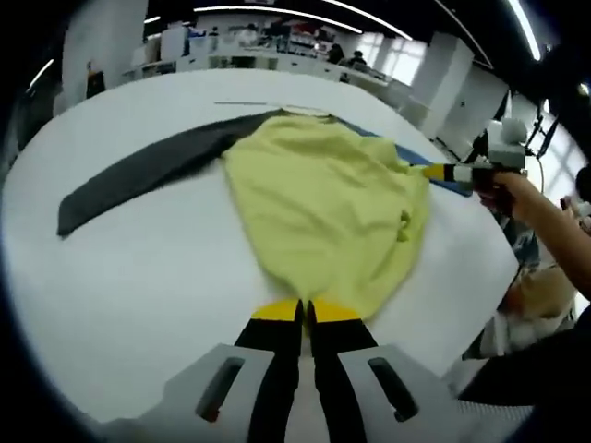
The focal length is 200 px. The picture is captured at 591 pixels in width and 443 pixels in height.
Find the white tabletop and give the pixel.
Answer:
(120, 277)

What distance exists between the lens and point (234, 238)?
0.17 metres

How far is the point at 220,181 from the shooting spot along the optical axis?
212 millimetres

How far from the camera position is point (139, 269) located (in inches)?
4.91

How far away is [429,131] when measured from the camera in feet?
10.67

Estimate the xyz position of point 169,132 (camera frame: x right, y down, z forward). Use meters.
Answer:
(-0.234, -0.149, 0.259)

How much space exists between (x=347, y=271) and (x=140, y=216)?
0.22 metres

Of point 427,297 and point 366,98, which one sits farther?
point 366,98

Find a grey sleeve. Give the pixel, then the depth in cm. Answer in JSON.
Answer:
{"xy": [138, 174], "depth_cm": 18.5}

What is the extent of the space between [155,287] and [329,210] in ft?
0.58

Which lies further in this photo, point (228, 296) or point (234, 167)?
point (234, 167)

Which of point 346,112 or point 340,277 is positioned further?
point 346,112

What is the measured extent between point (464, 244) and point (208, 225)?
14.77 inches

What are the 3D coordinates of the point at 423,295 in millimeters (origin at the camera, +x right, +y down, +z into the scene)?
(131, 85, 173)

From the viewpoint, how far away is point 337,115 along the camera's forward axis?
0.44 metres

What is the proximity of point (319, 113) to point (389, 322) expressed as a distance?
1.456 ft

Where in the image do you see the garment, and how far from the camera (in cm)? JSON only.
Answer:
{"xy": [322, 208], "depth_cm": 19.5}

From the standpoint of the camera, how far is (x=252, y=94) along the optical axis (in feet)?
1.45

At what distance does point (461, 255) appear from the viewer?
0.23m

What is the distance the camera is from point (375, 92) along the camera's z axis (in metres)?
2.39
